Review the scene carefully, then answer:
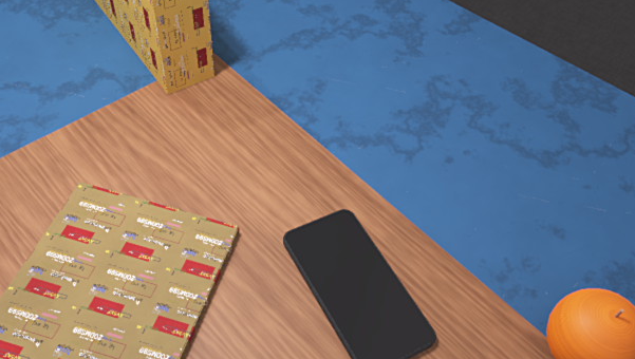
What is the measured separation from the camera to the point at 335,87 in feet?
2.342

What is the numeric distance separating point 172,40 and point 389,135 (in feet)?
0.809

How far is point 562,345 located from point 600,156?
0.276 meters

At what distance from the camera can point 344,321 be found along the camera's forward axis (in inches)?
20.50

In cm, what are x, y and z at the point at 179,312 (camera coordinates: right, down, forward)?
(-11.5, 11.0, 51.3)

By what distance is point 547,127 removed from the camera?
69.9cm

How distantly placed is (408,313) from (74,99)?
1.373ft

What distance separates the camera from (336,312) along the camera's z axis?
52.6 centimetres

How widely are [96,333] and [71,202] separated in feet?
0.452

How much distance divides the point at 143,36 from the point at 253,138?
16.2 cm

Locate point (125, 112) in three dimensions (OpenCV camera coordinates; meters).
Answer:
(-0.204, -0.071, 0.664)

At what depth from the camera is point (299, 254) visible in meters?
0.559

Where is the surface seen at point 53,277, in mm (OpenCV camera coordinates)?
(-223, 83, 525)

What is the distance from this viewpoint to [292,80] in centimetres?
71.5

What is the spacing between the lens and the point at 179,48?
0.649 meters

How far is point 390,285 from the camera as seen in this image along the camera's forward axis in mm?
546

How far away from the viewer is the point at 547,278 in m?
0.573

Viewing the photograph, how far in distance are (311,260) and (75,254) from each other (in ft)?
0.674
